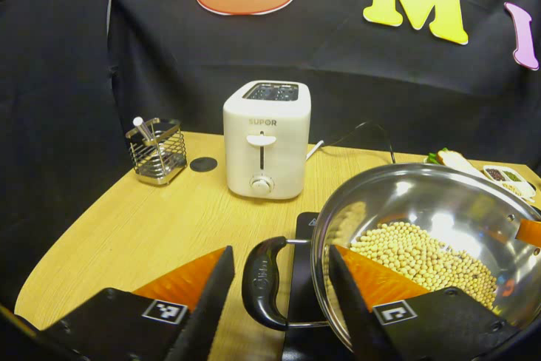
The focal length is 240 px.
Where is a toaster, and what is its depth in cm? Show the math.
Position in the image: (268, 106)
Edge pixels: (225, 139), (307, 139)
Size in pixels = 307 - 225 = 82 px
Real size ≈ 10.3 cm
Depth = focal length × real size / size in pixels = 240 × 10.3 / 82 = 30.1 cm
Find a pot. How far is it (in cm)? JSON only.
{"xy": [462, 208], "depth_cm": 23.6}
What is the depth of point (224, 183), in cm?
37.0
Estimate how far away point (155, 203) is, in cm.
30.4
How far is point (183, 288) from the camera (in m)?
0.089
